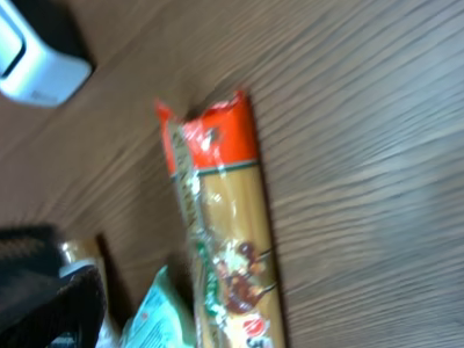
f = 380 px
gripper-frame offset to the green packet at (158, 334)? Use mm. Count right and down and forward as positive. [-127, 249, 187]
